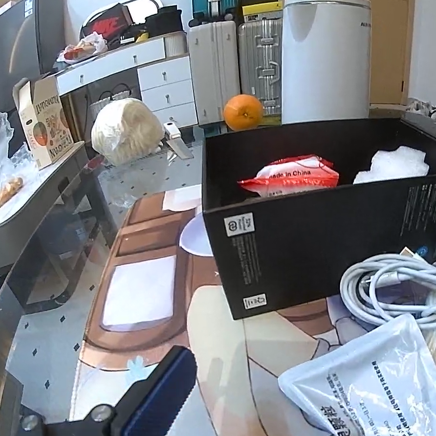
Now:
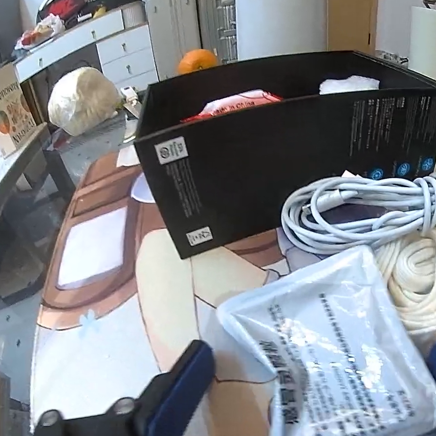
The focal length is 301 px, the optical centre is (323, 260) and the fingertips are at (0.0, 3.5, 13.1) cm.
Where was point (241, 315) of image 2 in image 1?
[302, 385]
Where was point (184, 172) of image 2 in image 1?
[249, 245]
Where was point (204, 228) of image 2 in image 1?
[260, 294]
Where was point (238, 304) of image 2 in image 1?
[300, 374]
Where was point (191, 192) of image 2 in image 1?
[253, 263]
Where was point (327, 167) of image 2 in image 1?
[378, 244]
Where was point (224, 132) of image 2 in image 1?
[289, 211]
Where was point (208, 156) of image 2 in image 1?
[272, 231]
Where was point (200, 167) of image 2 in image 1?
[263, 241]
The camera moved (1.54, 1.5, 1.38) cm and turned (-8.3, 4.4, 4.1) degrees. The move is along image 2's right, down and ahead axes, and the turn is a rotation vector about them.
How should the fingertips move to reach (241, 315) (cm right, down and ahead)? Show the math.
In image 1: (302, 385)
Lens distortion: small
With the camera's turn undone = (302, 385) rotated by (8.3, -4.4, -4.1) degrees = (287, 339)
Shift in x = 287 - 241 = 46 px
Pixels from centre = 287 - 323 = -36 px
Depth = (focal length * move right - pixels from centre * move ahead) / shift = (301 * 1.54 - (-36) * 1.38) / 46 = (463.54 - (-49.68)) / 46 = 513.22 / 46 = 11.2 cm
Right of the camera ~ -3.2 cm
Down from the camera ~ 2.1 cm
From the fingertips = (right, down, depth) - fingertips = (-3.2, 2.1, 11.2) - (0.0, 3.5, 13.1) = (-3.2, -1.4, -1.9) cm
Between the fingers? maybe
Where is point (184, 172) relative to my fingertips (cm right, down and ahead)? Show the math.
In image 1: (249, 245)
Lens distortion: too large to triangulate
Depth ~ 12.0 cm
Right of the camera ~ -6.2 cm
Down from the camera ~ -3.9 cm
From the fingertips = (right, down, depth) - fingertips = (-6.2, -3.9, 12.0) - (0.0, 3.5, 13.1) = (-6.2, -7.4, -1.1) cm
Between the fingers? no
